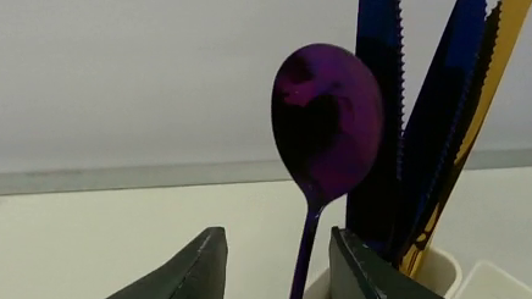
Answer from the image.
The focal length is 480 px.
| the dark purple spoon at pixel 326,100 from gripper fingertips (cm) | 4.5 |
